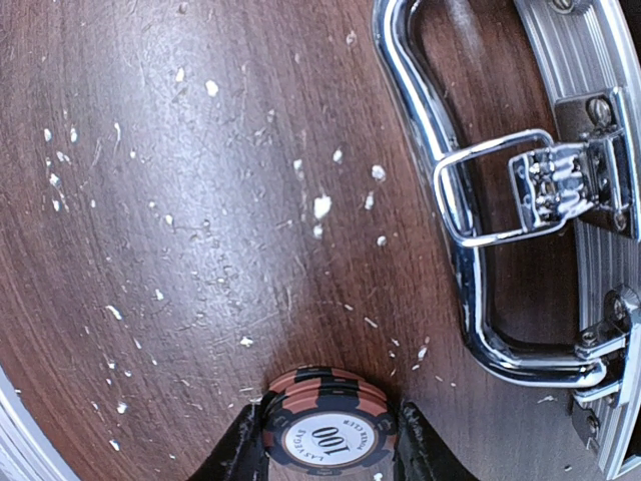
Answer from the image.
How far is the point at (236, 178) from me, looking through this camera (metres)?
0.080 m.

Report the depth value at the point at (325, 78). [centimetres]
The depth is 7.3 cm.

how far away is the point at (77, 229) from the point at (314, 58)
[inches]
Roughly 3.4 in.

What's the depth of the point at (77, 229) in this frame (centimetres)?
8.8 cm.

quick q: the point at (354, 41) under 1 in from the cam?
No.

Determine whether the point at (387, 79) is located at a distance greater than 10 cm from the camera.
No.

